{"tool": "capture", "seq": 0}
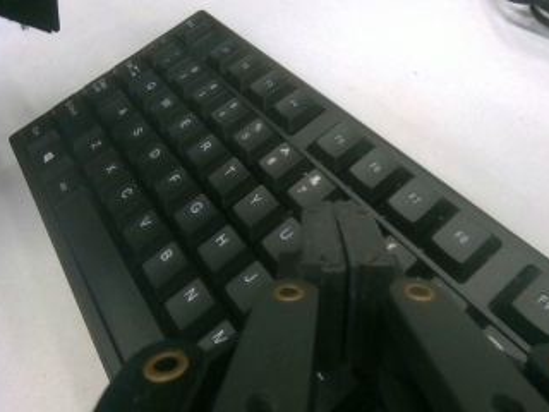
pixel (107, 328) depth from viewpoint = 0.134 meters
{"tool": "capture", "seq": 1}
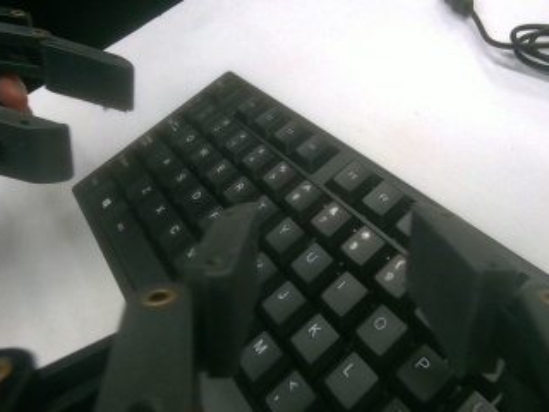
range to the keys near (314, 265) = 0.149 meters
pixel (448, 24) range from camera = 0.249 meters
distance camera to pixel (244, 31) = 0.323 meters
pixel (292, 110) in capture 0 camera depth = 0.156 meters
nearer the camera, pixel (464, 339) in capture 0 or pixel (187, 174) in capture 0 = pixel (464, 339) in capture 0
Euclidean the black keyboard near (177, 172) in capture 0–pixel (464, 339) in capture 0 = 0.127 meters
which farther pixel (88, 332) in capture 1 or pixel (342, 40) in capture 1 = pixel (342, 40) in capture 1
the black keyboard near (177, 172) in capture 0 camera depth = 0.156 meters
